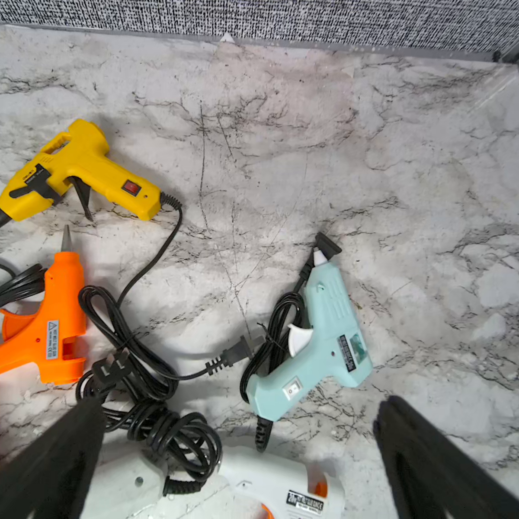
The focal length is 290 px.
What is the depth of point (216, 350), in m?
0.27
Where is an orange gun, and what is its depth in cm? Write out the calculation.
Position in the image: (40, 336)
Edge pixels: (10, 312), (79, 378)
Apparent size = sqrt((79 - 10)^2 + (378 - 312)^2) = 95 px
Physical size: about 8.0 cm
Depth = focal length * physical size / apparent size = 290 * 8.0 / 95 = 24.4 cm
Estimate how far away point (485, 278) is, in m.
0.30
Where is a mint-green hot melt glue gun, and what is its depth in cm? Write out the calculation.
Position in the image: (328, 350)
Edge pixels: (289, 332), (369, 373)
Apparent size = sqrt((369 - 289)^2 + (373 - 332)^2) = 90 px
Physical size: about 7.5 cm
Depth = focal length * physical size / apparent size = 290 * 7.5 / 90 = 24.2 cm
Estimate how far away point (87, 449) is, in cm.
8.8
